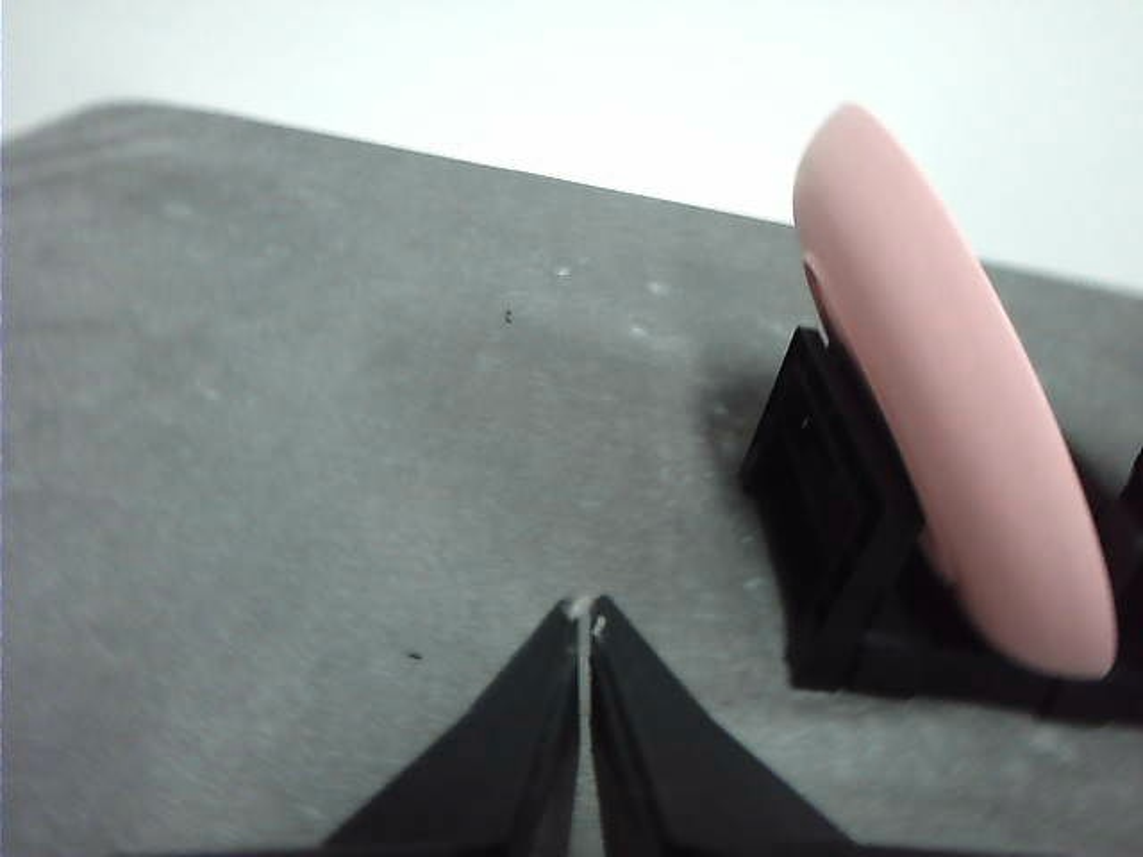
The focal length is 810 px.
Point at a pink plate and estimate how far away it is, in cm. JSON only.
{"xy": [899, 284], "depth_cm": 20.2}
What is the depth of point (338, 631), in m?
0.256
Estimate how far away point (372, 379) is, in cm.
37.9
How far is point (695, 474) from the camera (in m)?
0.367
